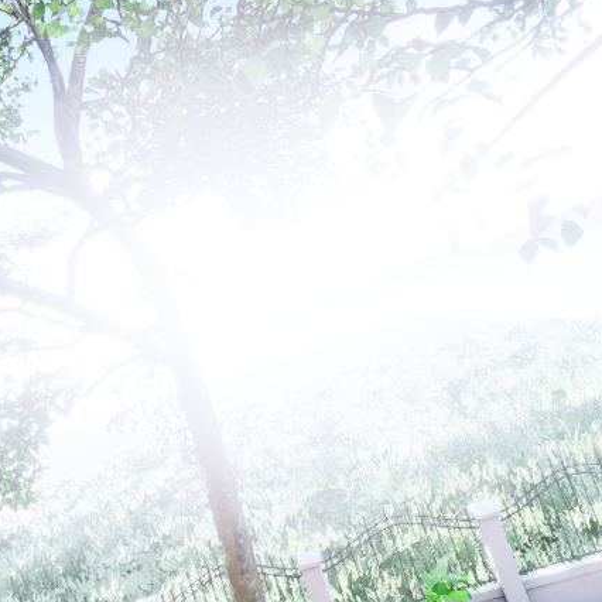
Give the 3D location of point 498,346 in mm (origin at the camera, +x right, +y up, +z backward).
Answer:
(13040, -2907, -31814)

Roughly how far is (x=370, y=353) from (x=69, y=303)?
4594 cm

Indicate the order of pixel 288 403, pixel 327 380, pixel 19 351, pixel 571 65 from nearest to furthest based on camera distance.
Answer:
pixel 571 65 → pixel 19 351 → pixel 288 403 → pixel 327 380

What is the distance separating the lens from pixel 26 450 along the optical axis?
8320mm

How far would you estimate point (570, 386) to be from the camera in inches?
800

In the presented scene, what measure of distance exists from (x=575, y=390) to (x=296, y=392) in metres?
22.4

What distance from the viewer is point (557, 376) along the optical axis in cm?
2186

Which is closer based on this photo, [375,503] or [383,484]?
[375,503]

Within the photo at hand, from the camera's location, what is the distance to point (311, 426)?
26.8 meters

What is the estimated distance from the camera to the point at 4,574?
60.3ft

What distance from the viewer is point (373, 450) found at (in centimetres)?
2010

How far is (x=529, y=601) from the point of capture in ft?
28.2

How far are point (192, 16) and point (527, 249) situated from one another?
130 inches

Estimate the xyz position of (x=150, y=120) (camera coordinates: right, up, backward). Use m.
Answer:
(-1.65, 1.98, -4.68)

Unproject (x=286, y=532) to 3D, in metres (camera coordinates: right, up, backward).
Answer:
(-0.59, -7.76, -16.07)

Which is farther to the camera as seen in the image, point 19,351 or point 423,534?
point 423,534

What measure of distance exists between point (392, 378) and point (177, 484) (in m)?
16.1

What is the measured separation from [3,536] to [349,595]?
21.5m

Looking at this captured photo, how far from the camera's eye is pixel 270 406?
118ft

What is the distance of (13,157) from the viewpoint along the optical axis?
746cm

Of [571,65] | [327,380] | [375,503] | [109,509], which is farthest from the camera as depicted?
[327,380]

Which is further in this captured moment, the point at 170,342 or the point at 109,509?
the point at 109,509

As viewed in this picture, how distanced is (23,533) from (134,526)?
7.64 meters
